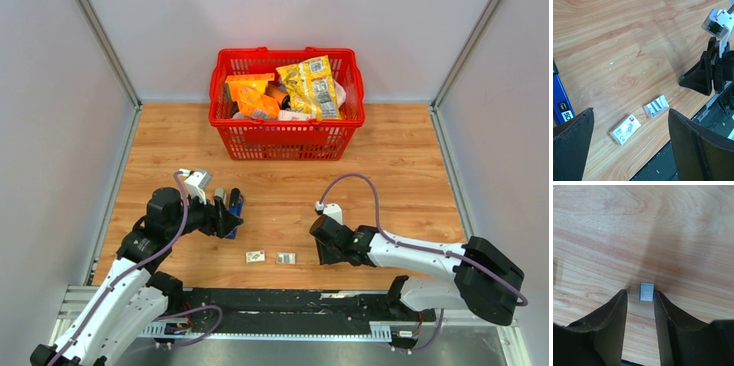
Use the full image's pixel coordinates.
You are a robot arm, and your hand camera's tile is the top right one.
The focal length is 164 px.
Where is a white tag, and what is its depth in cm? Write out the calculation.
Location: (625, 129)
Opposite edges: (615, 139), (636, 118)
Apparent size = sqrt((636 - 615)^2 + (139 - 118)^2) = 30 px
Real size ≈ 5.7 cm
Depth = focal length * real size / apparent size = 164 * 5.7 / 30 = 31.2 cm
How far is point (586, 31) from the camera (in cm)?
32.0
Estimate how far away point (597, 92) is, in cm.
31.0
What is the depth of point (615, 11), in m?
0.36
